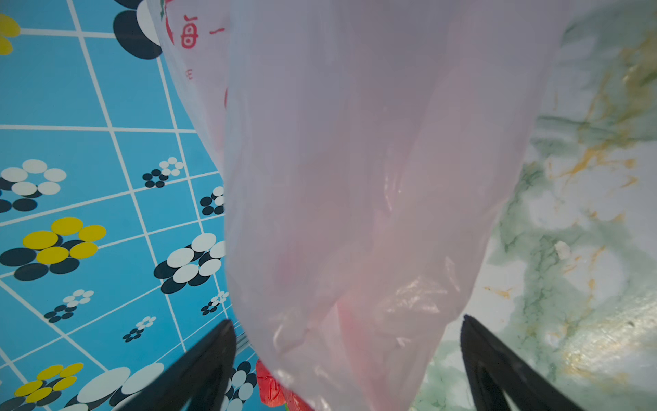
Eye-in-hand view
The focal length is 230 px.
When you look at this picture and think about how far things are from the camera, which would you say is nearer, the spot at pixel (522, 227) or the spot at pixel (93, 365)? the spot at pixel (522, 227)
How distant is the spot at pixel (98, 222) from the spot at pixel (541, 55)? approximately 0.618 m
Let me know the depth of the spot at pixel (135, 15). approximately 0.315 m
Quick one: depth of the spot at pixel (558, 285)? approximately 0.146 m
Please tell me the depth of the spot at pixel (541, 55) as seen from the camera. approximately 0.118 m
